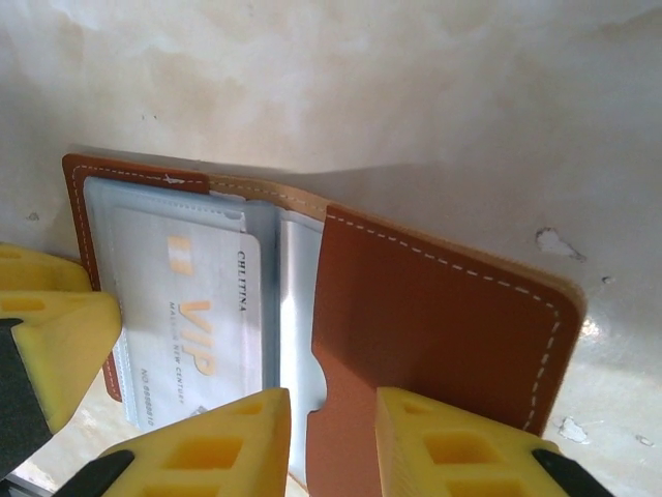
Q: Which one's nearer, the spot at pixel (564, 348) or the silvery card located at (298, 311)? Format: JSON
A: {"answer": "spot at pixel (564, 348)"}
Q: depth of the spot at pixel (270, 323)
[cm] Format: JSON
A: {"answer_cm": 11.9}
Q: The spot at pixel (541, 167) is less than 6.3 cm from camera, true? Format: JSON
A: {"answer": false}
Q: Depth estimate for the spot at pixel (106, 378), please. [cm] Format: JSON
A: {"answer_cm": 17.4}
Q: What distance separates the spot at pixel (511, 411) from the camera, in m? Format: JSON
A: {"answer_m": 0.081}
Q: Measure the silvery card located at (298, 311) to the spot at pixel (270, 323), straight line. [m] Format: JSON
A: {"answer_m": 0.009}
